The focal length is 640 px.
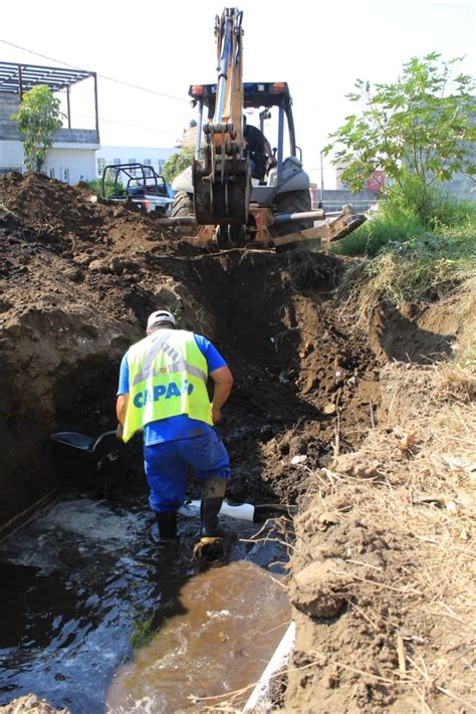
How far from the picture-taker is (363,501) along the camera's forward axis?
3.59m

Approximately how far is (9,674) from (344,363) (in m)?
4.30

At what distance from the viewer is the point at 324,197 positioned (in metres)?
32.7

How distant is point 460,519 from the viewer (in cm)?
326

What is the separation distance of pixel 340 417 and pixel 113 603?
2.86 m

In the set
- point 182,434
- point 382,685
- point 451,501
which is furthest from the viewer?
point 182,434

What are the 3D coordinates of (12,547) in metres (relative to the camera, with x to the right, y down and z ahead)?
(-1.59, 1.34, 4.49)

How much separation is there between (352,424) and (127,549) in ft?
7.85

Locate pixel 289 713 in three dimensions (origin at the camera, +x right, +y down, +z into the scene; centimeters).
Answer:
(20, 138, 246)

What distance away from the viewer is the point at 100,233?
796 cm

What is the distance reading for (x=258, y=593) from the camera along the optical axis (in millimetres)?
3910

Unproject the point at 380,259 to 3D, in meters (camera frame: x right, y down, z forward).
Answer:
(1.69, -1.16, 7.56)

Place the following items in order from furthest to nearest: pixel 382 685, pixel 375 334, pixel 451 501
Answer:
1. pixel 375 334
2. pixel 451 501
3. pixel 382 685

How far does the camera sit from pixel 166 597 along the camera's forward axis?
3.97 m

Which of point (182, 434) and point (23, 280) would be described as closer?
point (182, 434)

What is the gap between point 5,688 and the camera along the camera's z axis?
314 cm

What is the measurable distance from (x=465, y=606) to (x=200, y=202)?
4688 mm

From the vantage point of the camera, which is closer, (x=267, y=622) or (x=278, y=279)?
(x=267, y=622)

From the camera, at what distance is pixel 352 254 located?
929cm

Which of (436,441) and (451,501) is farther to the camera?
(436,441)

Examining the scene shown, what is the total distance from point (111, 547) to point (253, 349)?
10.9 ft

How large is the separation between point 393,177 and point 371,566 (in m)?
8.11

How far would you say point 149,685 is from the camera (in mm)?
3184
